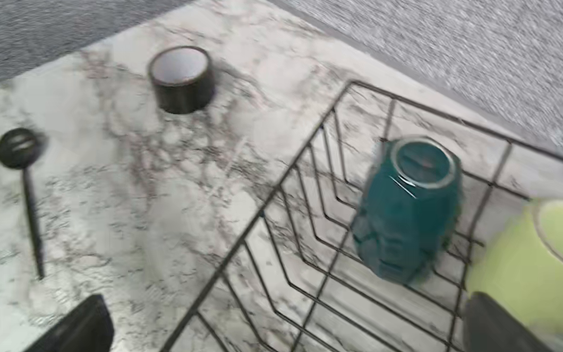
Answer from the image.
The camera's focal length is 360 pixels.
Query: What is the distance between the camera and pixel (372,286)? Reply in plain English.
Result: I'd estimate 368 millimeters.
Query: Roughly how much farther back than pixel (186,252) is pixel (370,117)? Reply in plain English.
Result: My estimate is 110 millimeters.
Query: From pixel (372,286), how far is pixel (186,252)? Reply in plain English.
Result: Best guess: 191 millimeters.
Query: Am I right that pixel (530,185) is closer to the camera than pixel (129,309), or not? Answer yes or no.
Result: No.
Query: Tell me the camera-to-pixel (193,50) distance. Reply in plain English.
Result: Maybe 523 millimeters.
